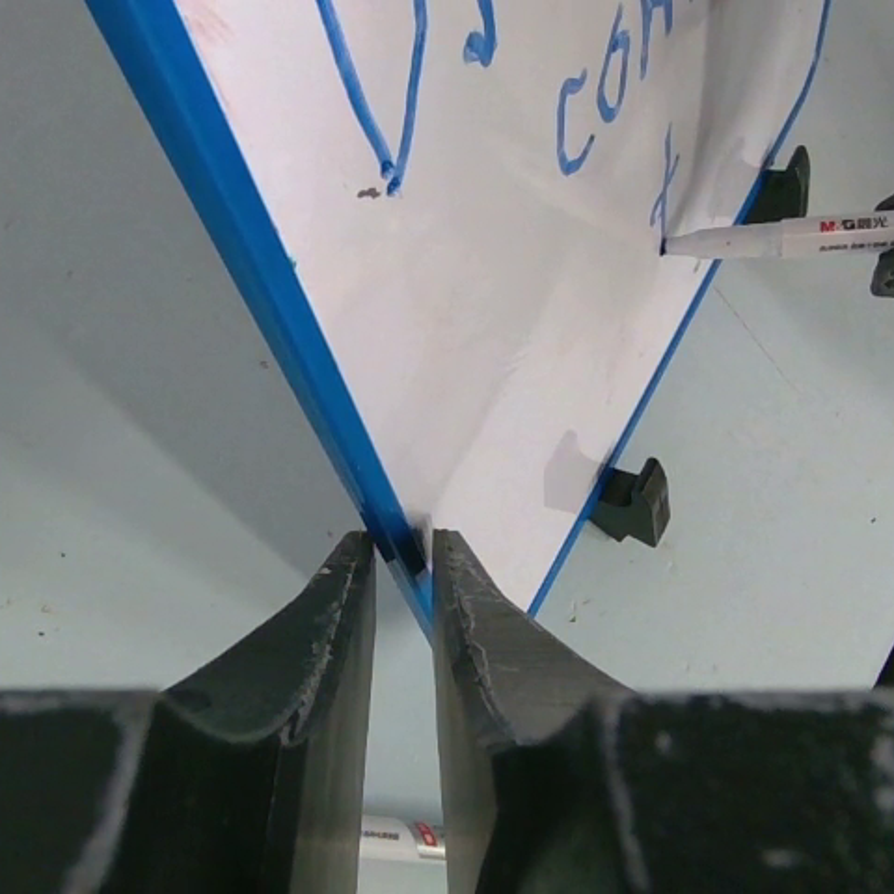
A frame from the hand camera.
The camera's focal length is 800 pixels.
Looking at a transparency of this image from its reverse side, is the white marker at pixel (801, 237) to the right or left? -> left
If an object at the centre and the white marker at pixel (801, 237) were listed from right to left, would the white marker at pixel (801, 237) be listed before or after the centre object? -> before
